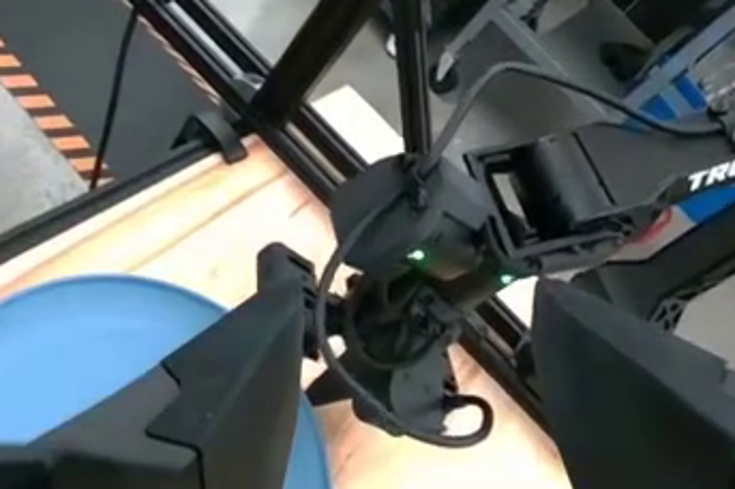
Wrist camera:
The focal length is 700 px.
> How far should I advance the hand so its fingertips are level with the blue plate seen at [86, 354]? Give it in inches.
Something like 11.2 inches.
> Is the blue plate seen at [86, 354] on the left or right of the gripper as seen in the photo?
Looks like left.
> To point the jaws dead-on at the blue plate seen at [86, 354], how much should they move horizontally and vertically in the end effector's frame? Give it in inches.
You'd move 7.3 inches left and 8.1 inches down.
